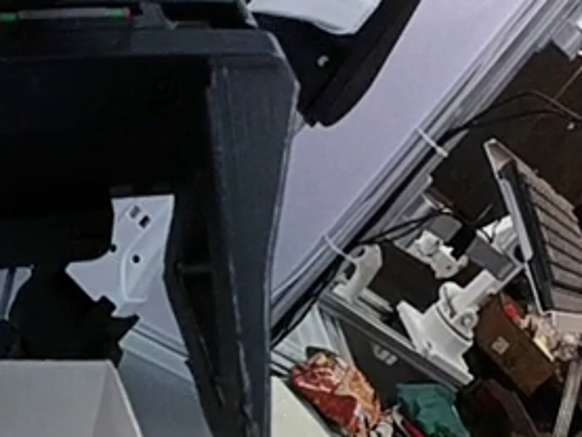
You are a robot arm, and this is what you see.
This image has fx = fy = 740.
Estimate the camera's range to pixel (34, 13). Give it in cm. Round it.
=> It's about 14cm away.
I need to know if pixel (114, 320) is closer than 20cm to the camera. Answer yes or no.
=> No.
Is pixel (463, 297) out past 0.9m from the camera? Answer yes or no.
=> Yes.
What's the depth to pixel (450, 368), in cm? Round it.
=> The depth is 139cm.
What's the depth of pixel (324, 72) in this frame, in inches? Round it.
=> Estimated at 18in.
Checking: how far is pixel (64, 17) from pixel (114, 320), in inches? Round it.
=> Around 16in.
